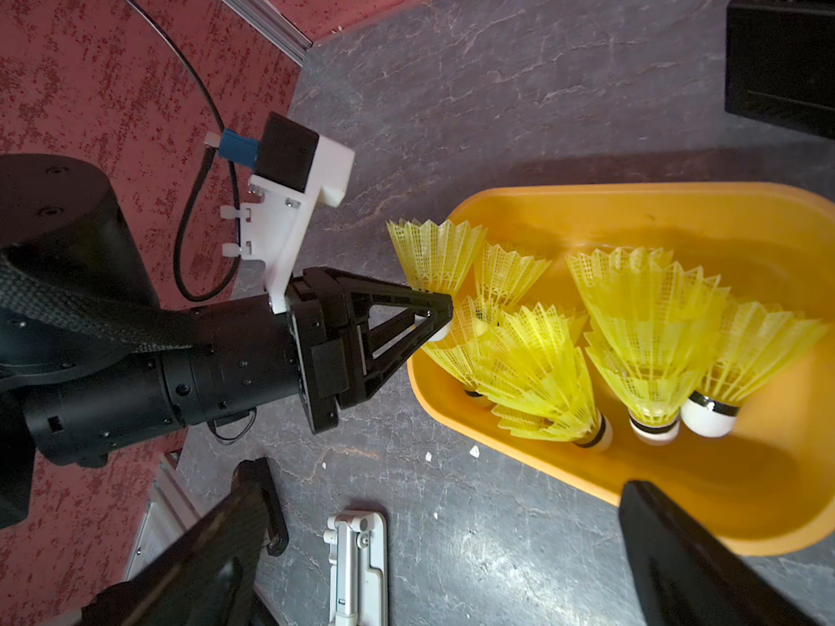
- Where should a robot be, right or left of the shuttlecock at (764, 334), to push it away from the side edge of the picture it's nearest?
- Right
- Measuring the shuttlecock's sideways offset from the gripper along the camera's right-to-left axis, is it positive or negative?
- Negative
